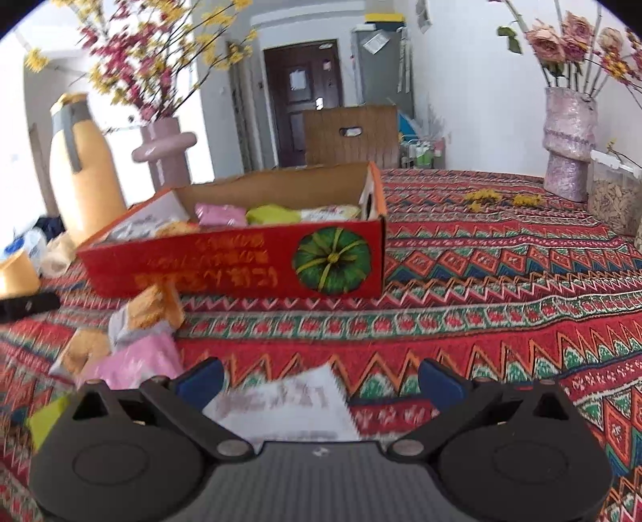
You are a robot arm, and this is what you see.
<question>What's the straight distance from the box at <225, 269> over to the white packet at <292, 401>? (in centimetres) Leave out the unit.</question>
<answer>13.2</answer>
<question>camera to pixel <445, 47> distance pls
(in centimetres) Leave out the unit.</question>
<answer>125.6</answer>
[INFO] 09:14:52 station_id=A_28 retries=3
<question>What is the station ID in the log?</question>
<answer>The station ID is A_28.</answer>
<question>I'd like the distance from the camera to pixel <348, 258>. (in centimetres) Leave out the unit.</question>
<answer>21.7</answer>
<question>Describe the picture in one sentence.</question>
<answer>A gripper faces a table with a patterned cloth, holding an open box of packets, loose packets and vases of flowers, with a dark door in the background.</answer>
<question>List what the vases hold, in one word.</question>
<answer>Flowers</answer>
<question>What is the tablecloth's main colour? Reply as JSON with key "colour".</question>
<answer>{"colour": "red"}</answer>
